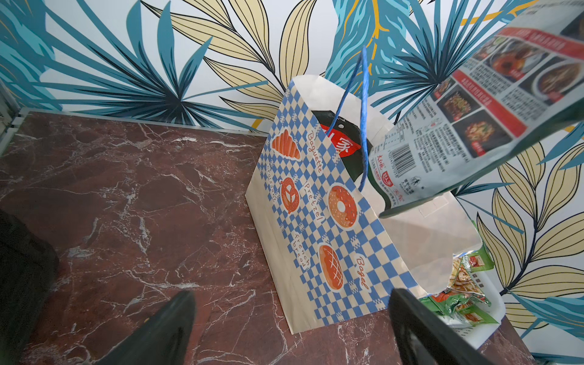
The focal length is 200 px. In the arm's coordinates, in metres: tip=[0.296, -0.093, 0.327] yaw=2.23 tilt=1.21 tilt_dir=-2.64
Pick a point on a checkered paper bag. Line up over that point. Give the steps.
Checkered paper bag: at (337, 265)
Where the gripper would land: (213, 347)
Error right in the image ≈ 0.104 m
Error up in the image ≈ 0.065 m
Image right, in the arm's axes = (cos(yaw), sin(yaw)) = (cos(2.23), sin(2.23)) = (-0.612, 0.790)
Image up, in the arm's axes = (-sin(yaw), cos(yaw)) = (-0.790, -0.612)
Move = error right · image right + error up · image up = 0.104 · (-0.612, 0.790) + 0.065 · (-0.790, -0.612) = (-0.115, 0.042) m
Goal = tip + move = (0.296, -0.093) + (-0.115, 0.042) = (0.181, -0.051) m
Distance to move = √((-0.115)² + 0.042²) = 0.122 m
Lined up before moving (within 0.02 m)? 0.122 ≥ 0.02, so no
